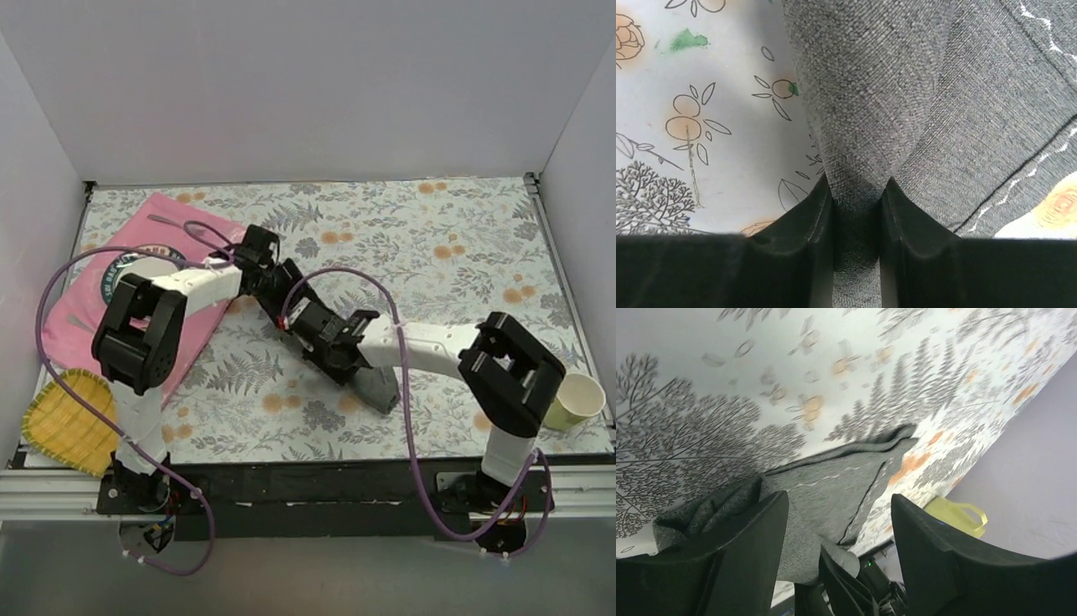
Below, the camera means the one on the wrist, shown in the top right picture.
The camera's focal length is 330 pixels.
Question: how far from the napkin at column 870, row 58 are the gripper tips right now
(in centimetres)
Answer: ~7.6 centimetres

